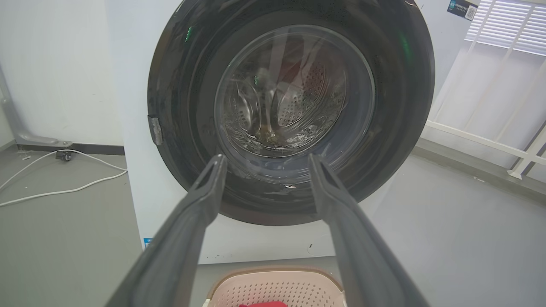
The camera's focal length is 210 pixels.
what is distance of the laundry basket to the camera 492 millimetres
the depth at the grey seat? not in this picture
